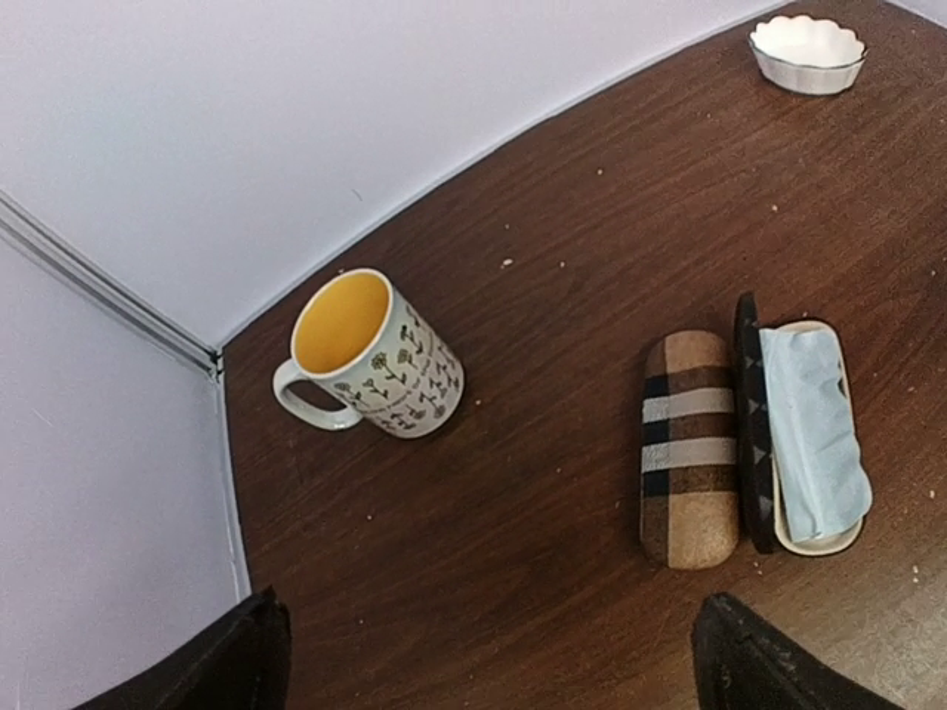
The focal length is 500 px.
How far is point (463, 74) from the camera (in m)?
0.503
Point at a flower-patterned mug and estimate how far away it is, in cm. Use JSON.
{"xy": [406, 366], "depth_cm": 33.7}
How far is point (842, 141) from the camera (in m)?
0.372
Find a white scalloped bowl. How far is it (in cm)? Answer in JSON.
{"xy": [820, 43], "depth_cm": 42.1}
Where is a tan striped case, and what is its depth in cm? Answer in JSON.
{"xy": [688, 420], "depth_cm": 28.6}
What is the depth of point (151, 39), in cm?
33.9
